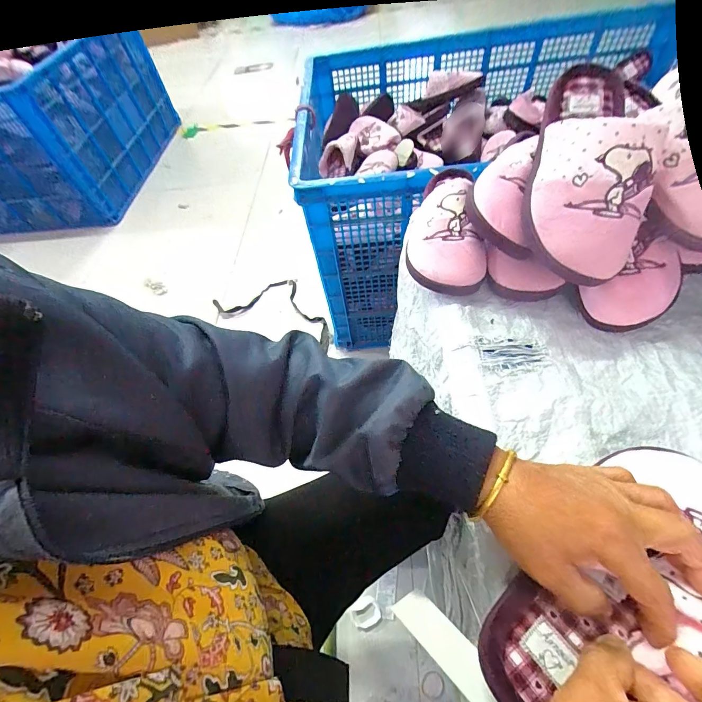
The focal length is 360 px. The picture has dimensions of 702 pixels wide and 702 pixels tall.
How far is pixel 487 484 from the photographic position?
0.826ft

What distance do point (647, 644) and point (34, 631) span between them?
1.133 ft

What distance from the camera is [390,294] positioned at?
2.902 ft

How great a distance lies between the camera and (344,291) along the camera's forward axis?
0.890 m

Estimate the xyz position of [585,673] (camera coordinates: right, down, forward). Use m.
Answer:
(0.137, 0.189, 0.209)

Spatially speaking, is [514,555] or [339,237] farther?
[339,237]

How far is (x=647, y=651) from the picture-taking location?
0.236 meters

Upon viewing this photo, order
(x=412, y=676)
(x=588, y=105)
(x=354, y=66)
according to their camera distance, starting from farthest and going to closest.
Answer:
1. (x=354, y=66)
2. (x=412, y=676)
3. (x=588, y=105)

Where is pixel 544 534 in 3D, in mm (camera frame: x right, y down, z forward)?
(128, 122, 235)

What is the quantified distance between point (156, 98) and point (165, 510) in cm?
198.1

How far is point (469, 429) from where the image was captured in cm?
28.6

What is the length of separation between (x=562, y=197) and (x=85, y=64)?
181.7cm

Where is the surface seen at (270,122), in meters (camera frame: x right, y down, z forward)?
(-0.408, -1.156, 1.796)

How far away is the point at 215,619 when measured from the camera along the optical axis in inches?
8.08

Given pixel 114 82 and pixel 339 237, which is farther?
pixel 114 82

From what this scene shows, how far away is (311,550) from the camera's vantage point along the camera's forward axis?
43.3cm

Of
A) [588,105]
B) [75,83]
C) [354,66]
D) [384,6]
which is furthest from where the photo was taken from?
[384,6]

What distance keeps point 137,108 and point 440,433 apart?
1983 millimetres

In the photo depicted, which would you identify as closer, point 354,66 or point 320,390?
point 320,390

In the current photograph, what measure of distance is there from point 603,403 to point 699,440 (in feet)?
0.272

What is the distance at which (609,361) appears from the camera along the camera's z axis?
387mm

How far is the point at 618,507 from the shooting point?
0.240 m

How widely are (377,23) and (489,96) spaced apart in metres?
1.451
